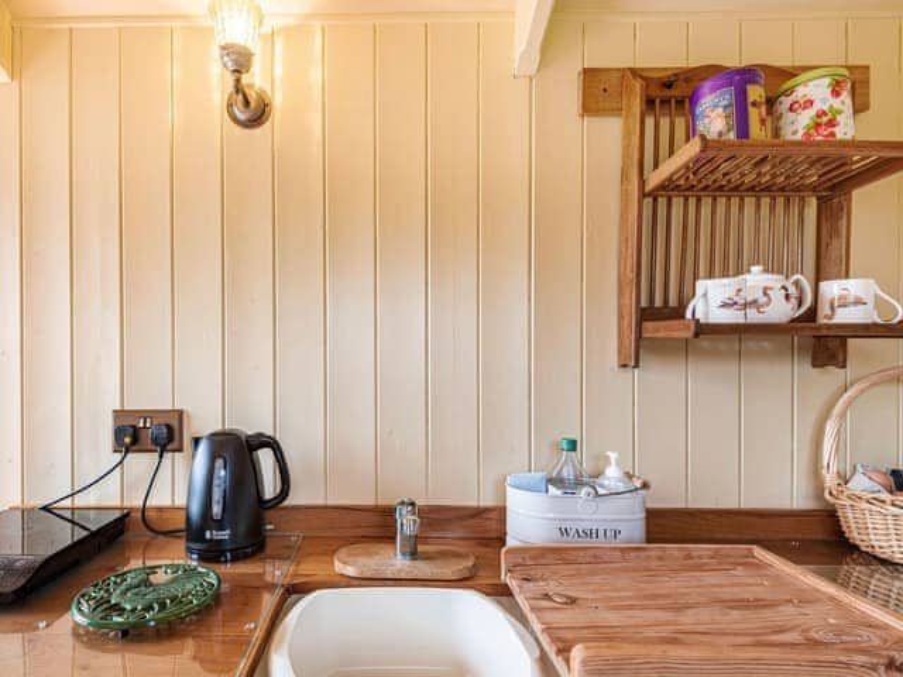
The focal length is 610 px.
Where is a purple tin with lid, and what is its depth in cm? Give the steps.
Position in the image: (730, 105)
Opposite edges: (690, 120), (764, 93)
Size in pixels = √((764 − 690)² + (120 − 93)²) = 79 px
Actual size ≈ 12.4 cm
Distance from the camera = focal length × actual size ÷ size in pixels = 610 × 12.4 ÷ 79 = 95.7 cm
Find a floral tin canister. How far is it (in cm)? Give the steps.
Position in the image: (816, 106)
Opposite edges: (775, 123), (850, 93)
Size in pixels = √((850 − 775)² + (123 − 93)²) = 81 px
Actual size ≈ 12.7 cm
Distance from the camera = focal length × actual size ÷ size in pixels = 610 × 12.7 ÷ 81 = 95.6 cm
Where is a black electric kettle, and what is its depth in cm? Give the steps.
Position in the image: (229, 495)
Opposite edges: (213, 560), (244, 432)
Size in pixels = √((244 − 213)² + (560 − 432)²) = 132 px
Actual size ≈ 21.6 cm
Distance from the camera = focal length × actual size ÷ size in pixels = 610 × 21.6 ÷ 132 = 99.8 cm
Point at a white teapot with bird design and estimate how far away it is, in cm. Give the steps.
Position in the image: (775, 296)
Opposite edges: (745, 294), (811, 299)
Size in pixels = √((811 − 745)² + (299 − 294)²) = 66 px
Actual size ≈ 10.4 cm
Distance from the camera = focal length × actual size ÷ size in pixels = 610 × 10.4 ÷ 66 = 96.1 cm
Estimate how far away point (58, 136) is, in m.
1.13
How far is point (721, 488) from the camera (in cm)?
111.6
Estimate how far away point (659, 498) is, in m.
1.12
